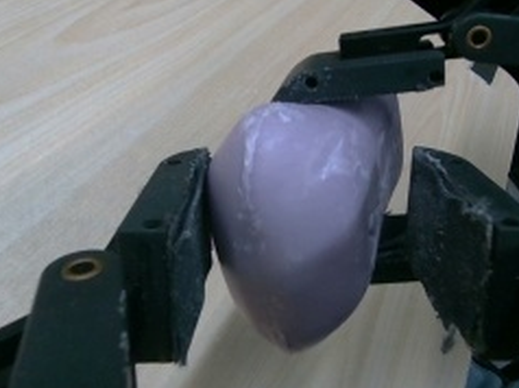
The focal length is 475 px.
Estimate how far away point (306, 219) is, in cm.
9.3
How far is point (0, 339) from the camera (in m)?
0.065
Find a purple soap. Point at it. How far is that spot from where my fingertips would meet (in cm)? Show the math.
Where the fingertips would meet: pixel (315, 181), depth: about 11.4 cm
Purple soap: pixel (304, 216), depth: about 9.3 cm
Forward = object depth - fingertip depth = 9.3 - 11.4 = -2.1 cm
Right of the fingertips: about -0.4 cm
Down from the fingertips: about 0.6 cm
Total distance = sqrt(forward^2 + right^2 + down^2) = sqrt((-2.1)^2 + (-0.4)^2 + 0.6^2) = 2.2 cm
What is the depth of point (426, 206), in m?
0.096
